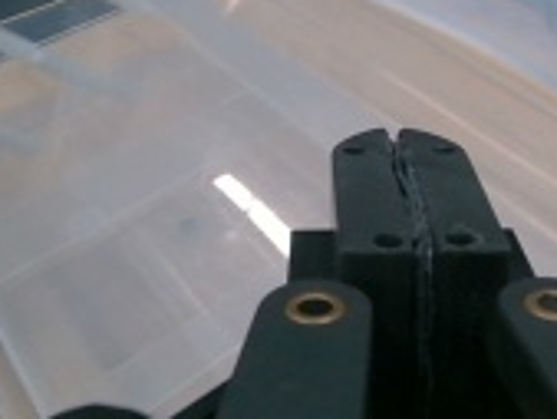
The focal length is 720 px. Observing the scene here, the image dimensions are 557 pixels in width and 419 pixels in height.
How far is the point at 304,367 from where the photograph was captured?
0.209ft

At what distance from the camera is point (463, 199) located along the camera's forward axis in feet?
0.291

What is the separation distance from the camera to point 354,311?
7.1 centimetres

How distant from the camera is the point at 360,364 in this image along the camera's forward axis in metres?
0.064

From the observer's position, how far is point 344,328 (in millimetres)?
69

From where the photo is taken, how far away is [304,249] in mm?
92

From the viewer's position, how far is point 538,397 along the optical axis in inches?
2.42

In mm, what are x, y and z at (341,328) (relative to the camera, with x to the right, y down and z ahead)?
(6, 11, 69)

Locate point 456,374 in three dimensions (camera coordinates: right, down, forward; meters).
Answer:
(0.020, 0.018, 0.081)

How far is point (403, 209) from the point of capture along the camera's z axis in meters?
0.089

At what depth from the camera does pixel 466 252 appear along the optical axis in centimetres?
7.8
